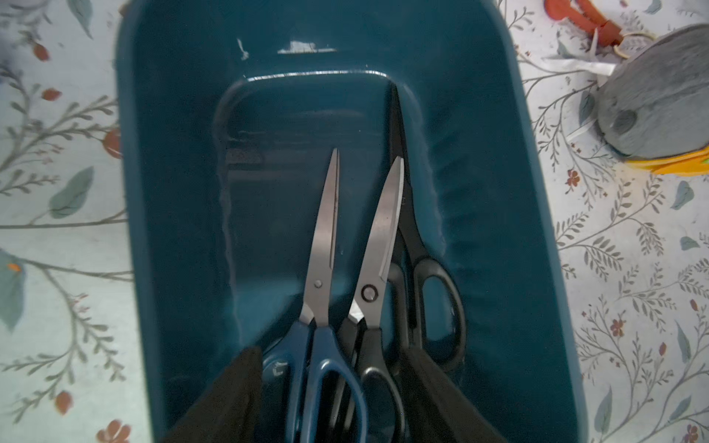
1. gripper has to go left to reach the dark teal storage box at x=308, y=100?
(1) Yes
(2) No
1
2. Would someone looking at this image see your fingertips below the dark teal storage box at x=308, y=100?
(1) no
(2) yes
2
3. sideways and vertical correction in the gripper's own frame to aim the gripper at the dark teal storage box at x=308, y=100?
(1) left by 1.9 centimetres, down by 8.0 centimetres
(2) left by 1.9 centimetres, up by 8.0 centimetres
2
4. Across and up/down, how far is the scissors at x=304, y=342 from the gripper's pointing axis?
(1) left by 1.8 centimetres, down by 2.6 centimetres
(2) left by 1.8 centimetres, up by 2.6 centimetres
1
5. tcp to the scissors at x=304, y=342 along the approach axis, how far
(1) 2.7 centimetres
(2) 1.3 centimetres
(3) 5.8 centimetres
1
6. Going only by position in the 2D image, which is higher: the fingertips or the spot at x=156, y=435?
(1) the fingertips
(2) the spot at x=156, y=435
1
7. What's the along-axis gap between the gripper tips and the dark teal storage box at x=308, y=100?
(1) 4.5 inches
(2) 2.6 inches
1
